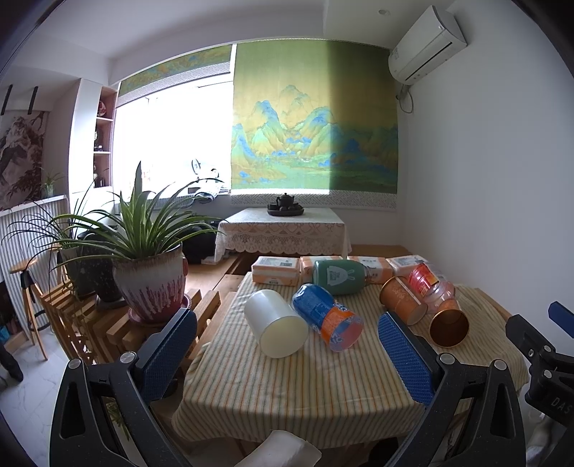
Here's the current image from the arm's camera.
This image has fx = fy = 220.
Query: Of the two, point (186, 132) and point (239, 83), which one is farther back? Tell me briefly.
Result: point (186, 132)
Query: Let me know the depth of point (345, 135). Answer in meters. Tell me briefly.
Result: I'd say 1.67m.
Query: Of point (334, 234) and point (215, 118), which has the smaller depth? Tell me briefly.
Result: Going with point (334, 234).
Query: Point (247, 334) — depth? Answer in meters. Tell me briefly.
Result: 0.35m from the camera.
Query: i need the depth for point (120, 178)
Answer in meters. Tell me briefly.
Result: Around 2.04m.
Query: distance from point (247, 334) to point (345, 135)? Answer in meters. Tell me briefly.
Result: 1.79m or so.
